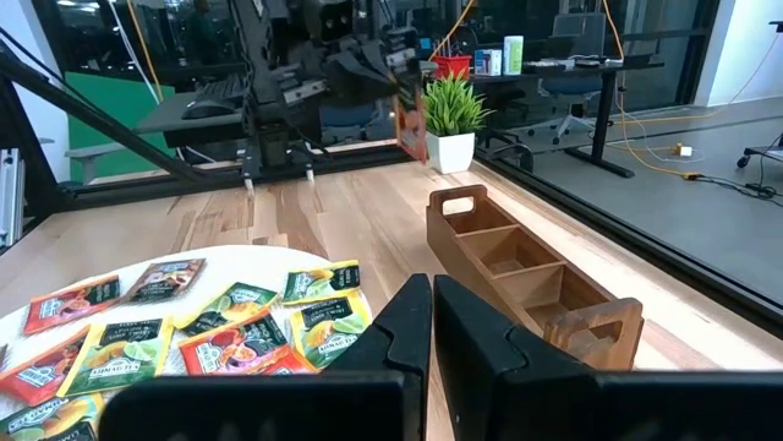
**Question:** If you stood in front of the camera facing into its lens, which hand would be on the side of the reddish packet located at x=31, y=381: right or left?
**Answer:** Right.

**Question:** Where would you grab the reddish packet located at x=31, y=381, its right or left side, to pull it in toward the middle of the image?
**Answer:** Right.

